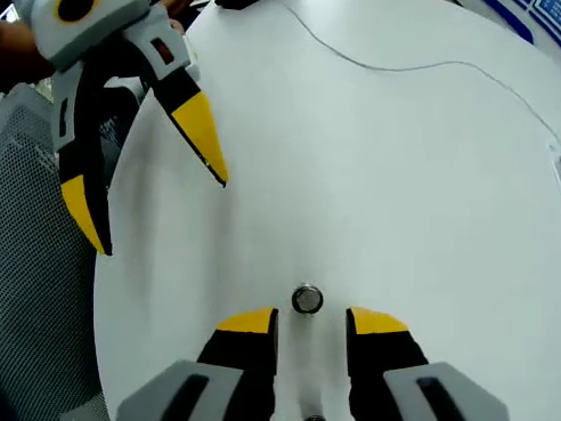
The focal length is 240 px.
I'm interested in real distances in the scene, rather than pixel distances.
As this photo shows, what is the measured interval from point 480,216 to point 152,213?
0.299 m

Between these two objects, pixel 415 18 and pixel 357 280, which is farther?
pixel 415 18

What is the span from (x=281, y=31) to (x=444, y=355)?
16.21 inches

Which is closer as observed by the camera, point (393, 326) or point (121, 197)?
point (393, 326)

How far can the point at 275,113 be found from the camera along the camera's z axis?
0.216 meters

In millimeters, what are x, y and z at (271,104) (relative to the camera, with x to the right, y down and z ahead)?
(-10, -103, 220)

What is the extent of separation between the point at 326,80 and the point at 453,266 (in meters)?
0.220

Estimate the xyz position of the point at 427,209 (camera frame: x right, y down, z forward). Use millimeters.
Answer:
(121, 0, 174)

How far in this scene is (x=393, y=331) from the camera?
72 mm

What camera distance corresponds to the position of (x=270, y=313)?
0.349ft

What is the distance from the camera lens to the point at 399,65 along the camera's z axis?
231 mm

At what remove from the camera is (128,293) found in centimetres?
17.3

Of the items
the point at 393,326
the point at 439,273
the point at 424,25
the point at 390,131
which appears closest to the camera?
the point at 393,326

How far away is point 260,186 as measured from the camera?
0.631ft

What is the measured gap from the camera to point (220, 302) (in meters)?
0.166

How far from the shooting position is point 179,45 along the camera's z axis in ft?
0.353

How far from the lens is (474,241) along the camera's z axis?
160 millimetres

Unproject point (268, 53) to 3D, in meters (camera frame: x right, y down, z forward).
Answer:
(-0.021, -0.191, 0.250)

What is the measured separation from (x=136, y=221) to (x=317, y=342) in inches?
7.15

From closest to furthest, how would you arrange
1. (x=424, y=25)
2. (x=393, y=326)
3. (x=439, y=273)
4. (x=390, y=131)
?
(x=393, y=326) < (x=439, y=273) < (x=390, y=131) < (x=424, y=25)

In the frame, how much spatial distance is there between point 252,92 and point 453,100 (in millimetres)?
234

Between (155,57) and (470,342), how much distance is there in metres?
0.305

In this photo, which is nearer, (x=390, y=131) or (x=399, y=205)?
(x=399, y=205)
